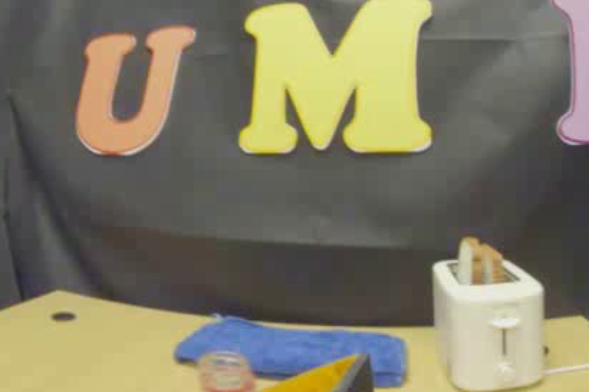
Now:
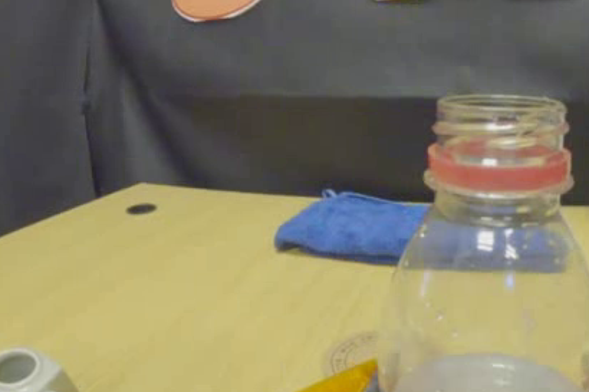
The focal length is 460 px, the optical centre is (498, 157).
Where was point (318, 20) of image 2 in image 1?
[200, 165]
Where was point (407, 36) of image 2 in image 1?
[273, 187]
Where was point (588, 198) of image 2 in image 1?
[428, 321]
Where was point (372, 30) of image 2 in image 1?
[244, 179]
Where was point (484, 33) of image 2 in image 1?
[336, 187]
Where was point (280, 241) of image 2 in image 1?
[178, 357]
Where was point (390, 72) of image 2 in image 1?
[258, 217]
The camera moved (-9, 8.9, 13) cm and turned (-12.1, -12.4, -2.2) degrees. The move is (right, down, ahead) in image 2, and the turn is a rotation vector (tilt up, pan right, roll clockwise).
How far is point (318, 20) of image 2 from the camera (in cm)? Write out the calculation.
Match in image 1: (200, 165)
Lens distortion: too large to triangulate
Estimated depth ≈ 67.2 cm
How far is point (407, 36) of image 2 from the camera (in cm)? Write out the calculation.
Match in image 1: (273, 187)
Lens distortion: too large to triangulate
Estimated depth ≈ 65.9 cm
